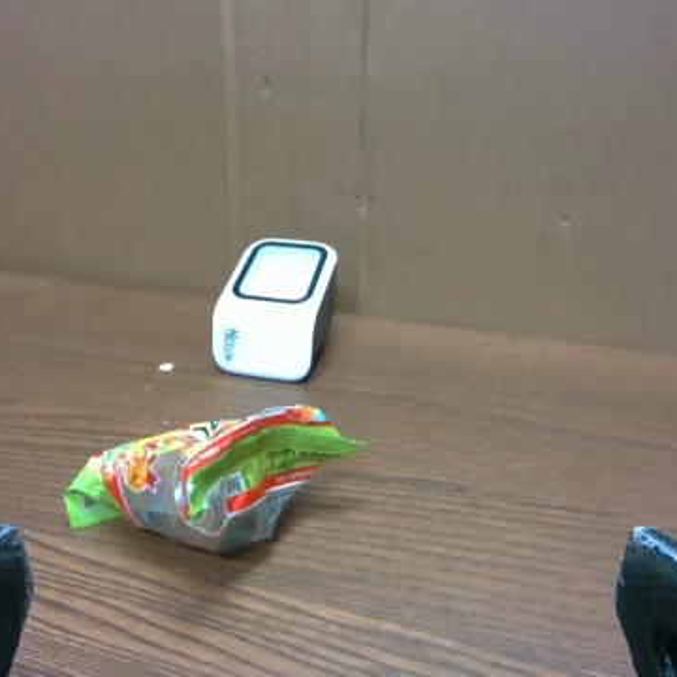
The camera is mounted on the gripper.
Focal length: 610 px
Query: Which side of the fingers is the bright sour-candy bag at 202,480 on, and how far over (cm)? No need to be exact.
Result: left by 6
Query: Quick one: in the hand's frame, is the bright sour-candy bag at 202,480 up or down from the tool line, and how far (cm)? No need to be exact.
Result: down by 12
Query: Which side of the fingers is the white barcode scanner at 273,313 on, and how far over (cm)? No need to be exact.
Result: left by 4
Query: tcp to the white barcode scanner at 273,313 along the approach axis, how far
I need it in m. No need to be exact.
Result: 0.40
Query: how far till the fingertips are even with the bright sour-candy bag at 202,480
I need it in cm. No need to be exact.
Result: 17
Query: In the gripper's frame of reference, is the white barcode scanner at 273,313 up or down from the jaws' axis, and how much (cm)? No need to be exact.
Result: down by 12
